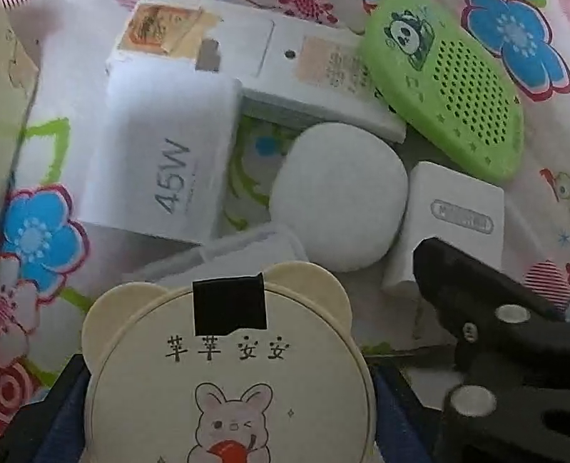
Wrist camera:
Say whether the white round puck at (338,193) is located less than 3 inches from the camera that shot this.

nope

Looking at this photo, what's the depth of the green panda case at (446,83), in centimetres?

around 16.8 centimetres

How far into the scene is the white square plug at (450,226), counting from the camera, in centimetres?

around 14.7 centimetres

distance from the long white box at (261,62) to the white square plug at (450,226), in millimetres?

around 93 millimetres

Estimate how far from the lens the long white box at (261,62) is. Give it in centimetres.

around 16.1 centimetres

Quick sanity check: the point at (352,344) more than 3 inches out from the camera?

yep

